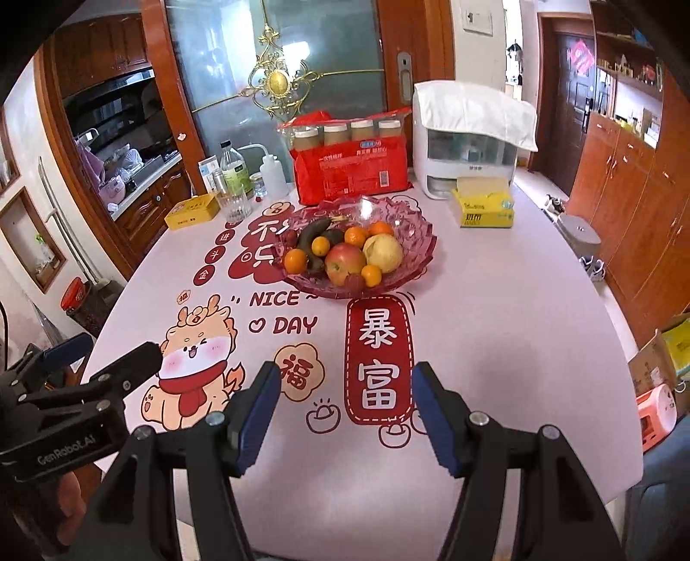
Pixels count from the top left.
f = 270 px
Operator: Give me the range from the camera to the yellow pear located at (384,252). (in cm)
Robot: 39.9
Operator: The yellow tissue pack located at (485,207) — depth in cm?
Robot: 47.9
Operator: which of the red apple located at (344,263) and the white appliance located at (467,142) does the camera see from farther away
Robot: white appliance
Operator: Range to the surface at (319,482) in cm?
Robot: 25.3
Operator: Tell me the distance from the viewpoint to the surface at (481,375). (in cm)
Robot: 31.4
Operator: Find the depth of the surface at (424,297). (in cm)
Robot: 41.1
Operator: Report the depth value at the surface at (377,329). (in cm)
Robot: 38.4
